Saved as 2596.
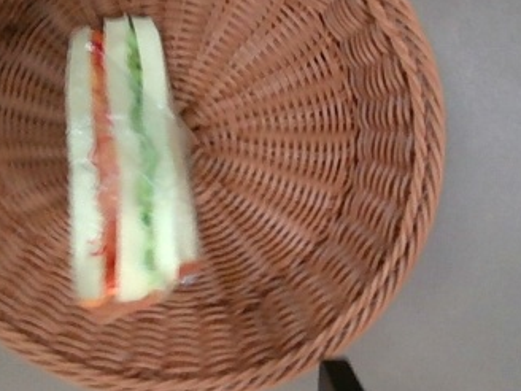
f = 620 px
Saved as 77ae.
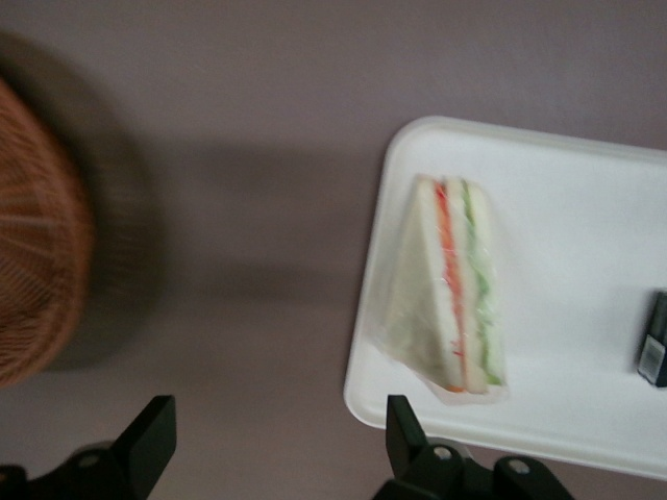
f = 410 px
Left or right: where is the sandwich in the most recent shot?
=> right
